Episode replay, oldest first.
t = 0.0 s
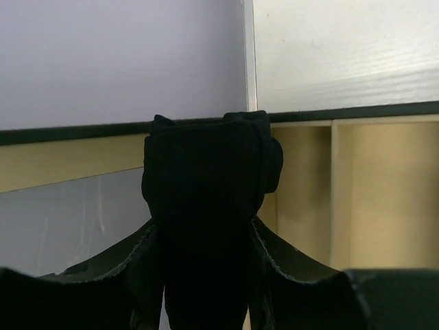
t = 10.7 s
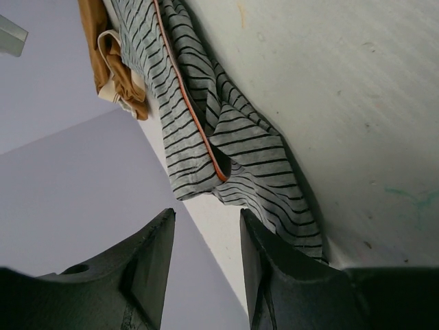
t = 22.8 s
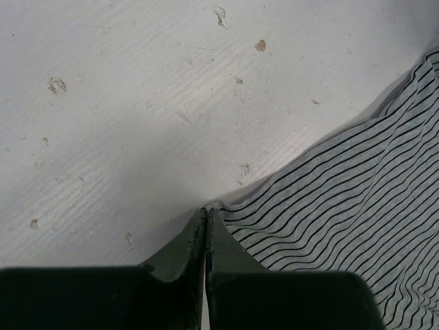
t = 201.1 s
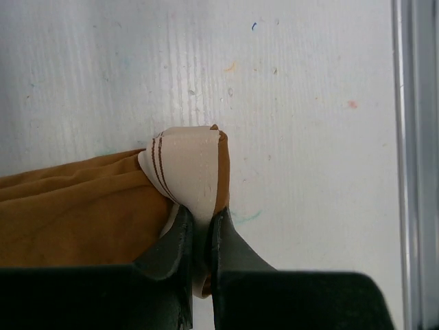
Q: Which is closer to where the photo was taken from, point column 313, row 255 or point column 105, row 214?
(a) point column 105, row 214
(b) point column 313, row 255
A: (a) point column 105, row 214
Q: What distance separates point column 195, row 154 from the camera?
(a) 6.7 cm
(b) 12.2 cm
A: (b) 12.2 cm
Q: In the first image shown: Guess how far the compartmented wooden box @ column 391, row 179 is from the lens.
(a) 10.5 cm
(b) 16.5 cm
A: (b) 16.5 cm
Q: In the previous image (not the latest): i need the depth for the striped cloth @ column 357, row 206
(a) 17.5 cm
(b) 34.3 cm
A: (a) 17.5 cm
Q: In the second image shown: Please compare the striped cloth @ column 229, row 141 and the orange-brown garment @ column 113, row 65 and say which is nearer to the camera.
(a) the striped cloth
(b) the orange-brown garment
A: (a) the striped cloth
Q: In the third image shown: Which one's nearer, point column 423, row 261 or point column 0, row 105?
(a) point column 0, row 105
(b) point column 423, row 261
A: (a) point column 0, row 105
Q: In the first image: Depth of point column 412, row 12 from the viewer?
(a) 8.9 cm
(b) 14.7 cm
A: (b) 14.7 cm
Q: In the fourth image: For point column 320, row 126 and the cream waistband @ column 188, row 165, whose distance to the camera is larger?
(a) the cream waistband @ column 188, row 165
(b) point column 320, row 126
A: (b) point column 320, row 126
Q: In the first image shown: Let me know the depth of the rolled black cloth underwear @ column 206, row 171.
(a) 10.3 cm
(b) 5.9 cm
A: (a) 10.3 cm
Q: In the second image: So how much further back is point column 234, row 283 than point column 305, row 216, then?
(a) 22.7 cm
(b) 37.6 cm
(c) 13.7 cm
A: (b) 37.6 cm
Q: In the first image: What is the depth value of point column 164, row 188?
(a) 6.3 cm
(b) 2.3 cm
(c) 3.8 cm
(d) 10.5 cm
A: (d) 10.5 cm
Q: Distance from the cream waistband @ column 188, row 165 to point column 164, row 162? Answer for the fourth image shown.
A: 1.1 cm
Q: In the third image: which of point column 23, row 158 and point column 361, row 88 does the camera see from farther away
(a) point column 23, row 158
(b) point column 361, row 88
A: (b) point column 361, row 88
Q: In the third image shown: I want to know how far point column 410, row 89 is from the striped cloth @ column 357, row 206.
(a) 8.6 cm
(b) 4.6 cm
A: (a) 8.6 cm
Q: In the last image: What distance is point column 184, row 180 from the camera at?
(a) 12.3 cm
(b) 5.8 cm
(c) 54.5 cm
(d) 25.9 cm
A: (a) 12.3 cm
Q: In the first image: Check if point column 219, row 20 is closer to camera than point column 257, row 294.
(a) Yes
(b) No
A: (b) No
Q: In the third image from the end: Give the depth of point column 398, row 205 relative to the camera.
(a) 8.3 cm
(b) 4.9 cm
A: (a) 8.3 cm
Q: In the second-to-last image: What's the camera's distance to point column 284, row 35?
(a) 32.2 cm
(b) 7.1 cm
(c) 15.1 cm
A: (c) 15.1 cm
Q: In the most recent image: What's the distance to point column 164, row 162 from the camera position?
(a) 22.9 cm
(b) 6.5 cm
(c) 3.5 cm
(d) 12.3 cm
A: (d) 12.3 cm
